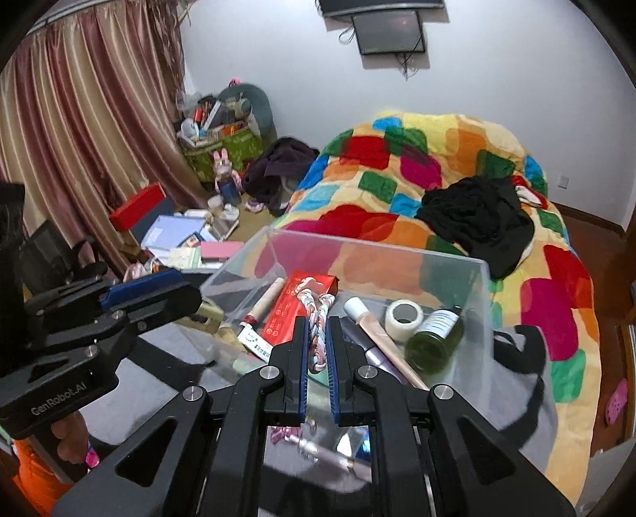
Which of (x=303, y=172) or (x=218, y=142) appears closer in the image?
(x=303, y=172)

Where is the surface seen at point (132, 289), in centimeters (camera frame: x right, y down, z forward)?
(-11.1, 1.6, 12.1)

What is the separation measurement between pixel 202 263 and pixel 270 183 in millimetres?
426

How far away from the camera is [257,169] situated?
93.3 cm

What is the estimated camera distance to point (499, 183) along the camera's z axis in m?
0.53

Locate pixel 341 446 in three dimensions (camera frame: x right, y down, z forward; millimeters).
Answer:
(22, 143, 152)

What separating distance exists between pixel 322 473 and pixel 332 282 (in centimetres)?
19.5

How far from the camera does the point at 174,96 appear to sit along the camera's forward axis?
1.45m

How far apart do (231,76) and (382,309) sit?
205.3 centimetres

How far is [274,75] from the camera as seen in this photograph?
1.36m

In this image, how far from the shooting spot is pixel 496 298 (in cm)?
38.0

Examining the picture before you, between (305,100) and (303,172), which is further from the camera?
(305,100)

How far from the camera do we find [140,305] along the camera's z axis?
3.90 inches

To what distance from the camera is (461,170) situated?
61.2 cm

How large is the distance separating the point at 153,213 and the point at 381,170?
0.98 metres

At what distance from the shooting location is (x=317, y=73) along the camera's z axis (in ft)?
4.17

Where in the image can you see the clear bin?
[437,255]

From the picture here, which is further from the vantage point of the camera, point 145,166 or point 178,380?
point 145,166
